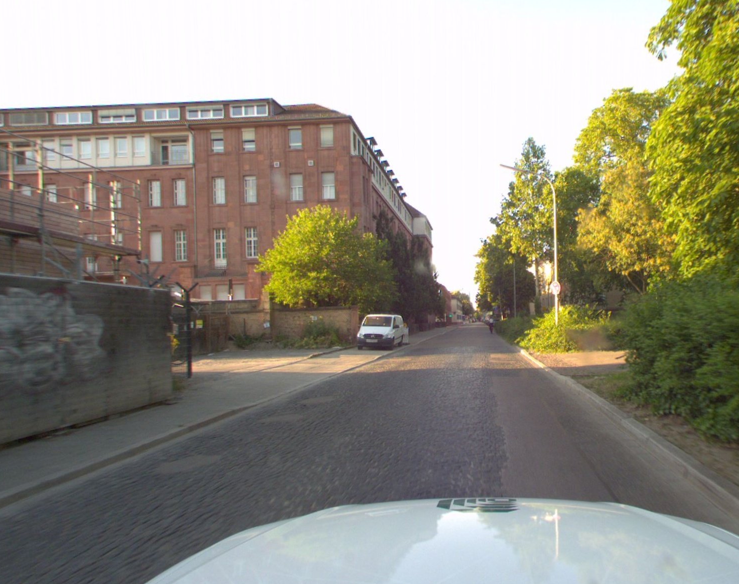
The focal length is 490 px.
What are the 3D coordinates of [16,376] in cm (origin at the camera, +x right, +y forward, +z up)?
(-431, 716, -108)

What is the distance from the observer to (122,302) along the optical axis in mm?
9128

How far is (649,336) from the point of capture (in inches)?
260

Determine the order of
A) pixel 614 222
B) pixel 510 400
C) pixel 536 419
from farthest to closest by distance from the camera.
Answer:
pixel 614 222 > pixel 510 400 > pixel 536 419

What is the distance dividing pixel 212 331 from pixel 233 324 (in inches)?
78.3

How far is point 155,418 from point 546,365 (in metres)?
9.94

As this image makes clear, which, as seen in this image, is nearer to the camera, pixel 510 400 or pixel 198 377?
pixel 510 400

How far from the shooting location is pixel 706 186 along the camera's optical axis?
924cm

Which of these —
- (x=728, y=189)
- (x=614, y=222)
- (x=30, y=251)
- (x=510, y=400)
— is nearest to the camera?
(x=510, y=400)

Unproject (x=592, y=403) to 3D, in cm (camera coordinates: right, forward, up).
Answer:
(375, 751, -184)

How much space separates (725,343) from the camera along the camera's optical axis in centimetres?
491

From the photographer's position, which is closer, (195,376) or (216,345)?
(195,376)

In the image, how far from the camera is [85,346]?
324 inches

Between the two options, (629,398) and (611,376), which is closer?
(629,398)

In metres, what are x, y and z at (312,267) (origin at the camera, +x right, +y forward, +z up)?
(-3.09, 30.51, 1.39)

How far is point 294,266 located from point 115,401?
20.7 metres

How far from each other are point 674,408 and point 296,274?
24329 millimetres

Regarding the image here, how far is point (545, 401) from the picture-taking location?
26.1 feet

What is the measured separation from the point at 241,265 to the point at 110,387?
114 feet

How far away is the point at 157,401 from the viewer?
9.86 m

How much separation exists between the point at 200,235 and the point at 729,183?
40.2 meters

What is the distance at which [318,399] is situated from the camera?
1004 cm

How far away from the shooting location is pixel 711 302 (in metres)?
5.59
